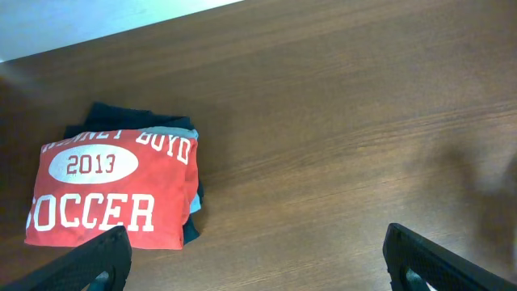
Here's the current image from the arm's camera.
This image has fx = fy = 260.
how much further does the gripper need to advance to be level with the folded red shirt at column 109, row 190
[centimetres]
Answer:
Looks like 24.2 centimetres.
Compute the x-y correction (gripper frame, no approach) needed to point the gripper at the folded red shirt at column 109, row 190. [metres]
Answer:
You'd move 0.219 metres left and 0.153 metres down.
